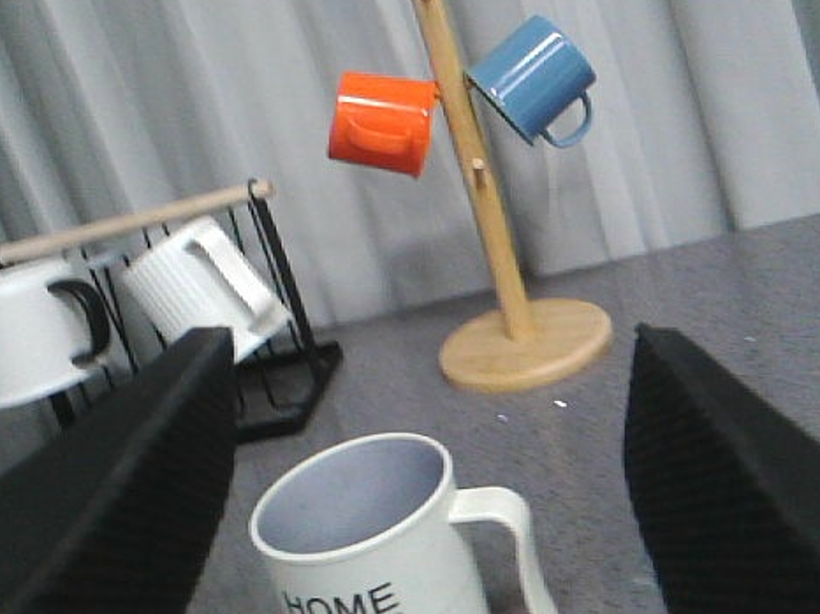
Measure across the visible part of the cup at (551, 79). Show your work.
Real size: about 7.1 cm
Opposite edges: (506, 121), (580, 53)
Size in pixels = sqrt((580 - 506)^2 + (121 - 53)^2) = 100 px
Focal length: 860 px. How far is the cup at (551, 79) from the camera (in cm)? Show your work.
Depth = focal length * real size / size in pixels = 860 * 7.1 / 100 = 61.1 cm
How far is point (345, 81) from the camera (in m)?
0.623
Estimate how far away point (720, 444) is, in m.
0.085
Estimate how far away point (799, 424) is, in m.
0.476
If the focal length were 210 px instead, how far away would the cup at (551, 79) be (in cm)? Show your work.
Depth = focal length * real size / size in pixels = 210 * 7.1 / 100 = 14.9 cm
